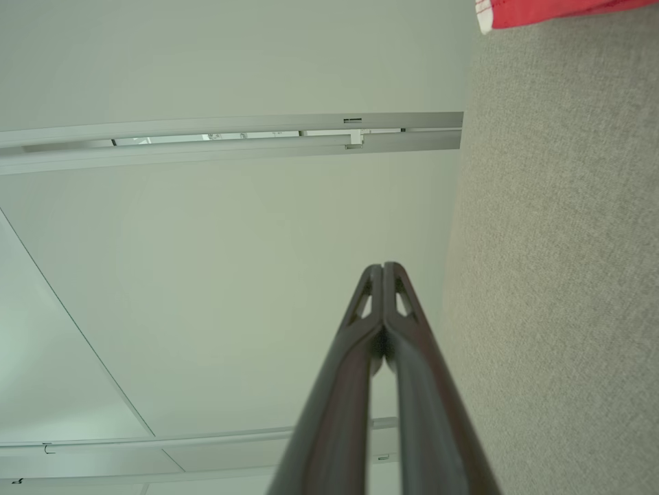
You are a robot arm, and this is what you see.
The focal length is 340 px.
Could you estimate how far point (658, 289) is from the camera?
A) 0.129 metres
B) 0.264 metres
A
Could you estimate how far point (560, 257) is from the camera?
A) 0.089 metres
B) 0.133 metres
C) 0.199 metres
C
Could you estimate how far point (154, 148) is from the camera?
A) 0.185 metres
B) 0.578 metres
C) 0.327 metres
B
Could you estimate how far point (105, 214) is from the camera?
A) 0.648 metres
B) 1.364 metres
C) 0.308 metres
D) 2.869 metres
A
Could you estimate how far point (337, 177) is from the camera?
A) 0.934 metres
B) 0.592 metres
B
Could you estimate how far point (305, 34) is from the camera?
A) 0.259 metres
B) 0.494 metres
B
